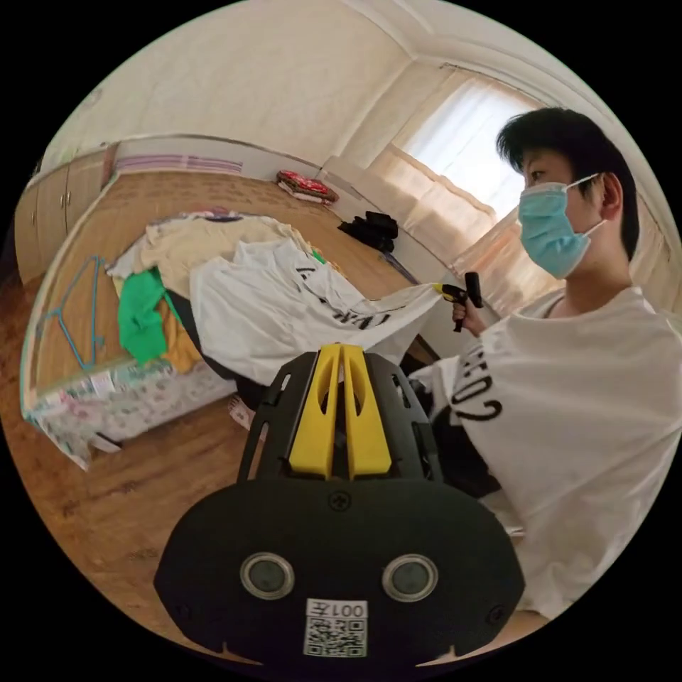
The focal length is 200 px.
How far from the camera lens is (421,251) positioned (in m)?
1.645

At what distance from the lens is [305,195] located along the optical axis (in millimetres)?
1662

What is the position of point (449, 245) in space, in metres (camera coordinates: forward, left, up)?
(1.503, -0.926, 0.893)

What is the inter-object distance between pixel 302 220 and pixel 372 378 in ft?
5.039

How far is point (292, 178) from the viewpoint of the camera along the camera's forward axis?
5.199ft

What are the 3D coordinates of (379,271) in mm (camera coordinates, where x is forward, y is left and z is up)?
(1325, -238, 524)

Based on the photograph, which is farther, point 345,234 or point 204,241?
point 345,234

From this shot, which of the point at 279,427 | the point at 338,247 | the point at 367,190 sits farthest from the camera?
the point at 367,190

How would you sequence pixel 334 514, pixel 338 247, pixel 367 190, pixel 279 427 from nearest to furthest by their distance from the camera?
1. pixel 334 514
2. pixel 279 427
3. pixel 338 247
4. pixel 367 190

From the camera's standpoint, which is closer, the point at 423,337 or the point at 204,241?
the point at 204,241

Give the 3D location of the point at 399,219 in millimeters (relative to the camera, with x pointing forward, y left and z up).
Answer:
(1651, -525, 1215)

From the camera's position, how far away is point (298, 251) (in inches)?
27.14

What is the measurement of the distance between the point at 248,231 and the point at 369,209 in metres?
1.584

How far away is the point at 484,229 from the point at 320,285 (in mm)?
1655

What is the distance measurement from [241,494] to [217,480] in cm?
90.6

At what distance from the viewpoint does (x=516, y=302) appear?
1365 millimetres

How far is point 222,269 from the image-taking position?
0.445m

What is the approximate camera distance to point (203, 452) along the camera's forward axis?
0.653 meters

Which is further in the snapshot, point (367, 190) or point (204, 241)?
point (367, 190)

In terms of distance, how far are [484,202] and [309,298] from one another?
6.105 feet

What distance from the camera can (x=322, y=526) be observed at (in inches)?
1.57

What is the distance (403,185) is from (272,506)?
89.13 inches

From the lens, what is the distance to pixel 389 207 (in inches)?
65.33
